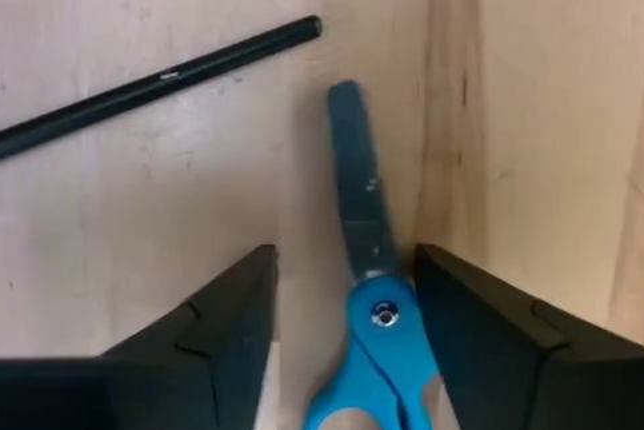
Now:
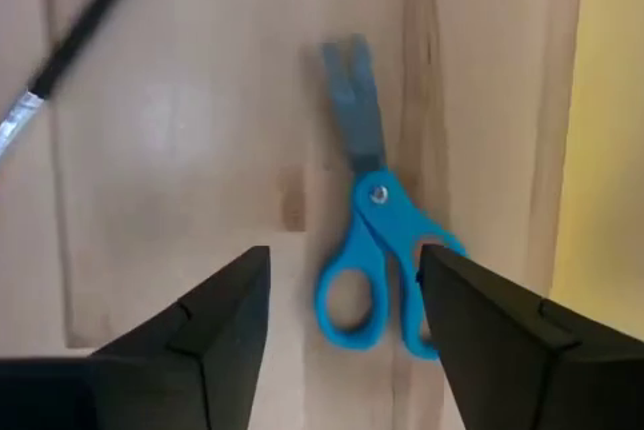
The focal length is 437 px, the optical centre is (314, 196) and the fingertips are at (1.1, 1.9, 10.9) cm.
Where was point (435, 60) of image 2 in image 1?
[474, 100]
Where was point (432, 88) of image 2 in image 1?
[468, 141]
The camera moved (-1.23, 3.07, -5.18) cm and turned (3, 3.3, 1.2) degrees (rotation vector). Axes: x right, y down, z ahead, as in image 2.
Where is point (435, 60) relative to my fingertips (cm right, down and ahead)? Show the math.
Same point in image 1: (474, 100)
Lens distortion: small
Corrected for the turn = (474, 100) rotated by (-3, -3.3, -1.2) degrees = (443, 122)
Disparity in y = 122 - 60 = 62 px
Pixels from centre = 122 - 196 = -74 px
Depth = (focal length * move down - pixels from centre * move ahead) / disparity = (437 * 3.07 - (-74) * (-5.18)) / 62 = (1341.59 - 383.32) / 62 = 958.27 / 62 = 15.5 cm
Right of the camera = (x - centre x) * depth / focal length = (435 - 314) * 15.5 / 437 = 4.3 cm
Down from the camera = (y - centre y) * depth / focal length = (60 - 196) * 15.5 / 437 = -4.8 cm
Offset = (right, down, depth) - fingertips = (4.3, -4.8, 15.5) - (1.1, 1.9, 10.9) = (3.2, -6.7, 4.6) cm
Is that point where the fingertips would close? no
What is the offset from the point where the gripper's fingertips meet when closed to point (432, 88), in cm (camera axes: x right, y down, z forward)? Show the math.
Same point in image 1: (468, 141)
Lens distortion: small
Corrected for the turn = (468, 141) rotated by (-3, -3.3, -1.2) degrees = (439, 162)
Disparity in y = 162 - 88 = 74 px
Pixels from centre = 162 - 196 = -34 px
Depth = (focal length * move down - pixels from centre * move ahead) / disparity = (437 * 3.07 - (-34) * (-5.18)) / 74 = (1341.59 - 176.12) / 74 = 1165.47 / 74 = 15.7 cm
Right of the camera = (x - centre x) * depth / focal length = (432 - 314) * 15.7 / 437 = 4.2 cm
Down from the camera = (y - centre y) * depth / focal length = (88 - 196) * 15.7 / 437 = -3.9 cm
Offset = (right, down, depth) - fingertips = (4.2, -3.9, 15.7) - (1.1, 1.9, 10.9) = (3.1, -5.8, 4.8) cm
Is that point where the fingertips would close? no
